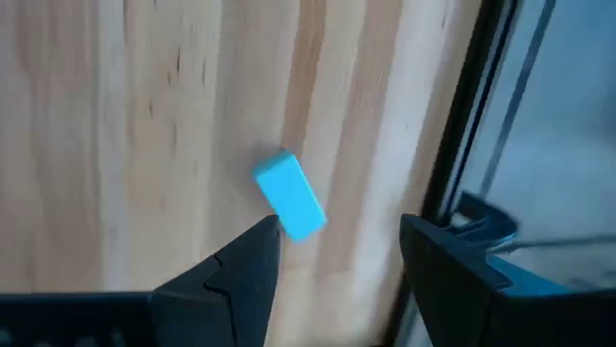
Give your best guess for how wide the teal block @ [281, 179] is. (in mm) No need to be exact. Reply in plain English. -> That'd be about 29 mm.
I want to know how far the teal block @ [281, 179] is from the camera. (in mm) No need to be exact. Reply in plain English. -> I'd say 203 mm.
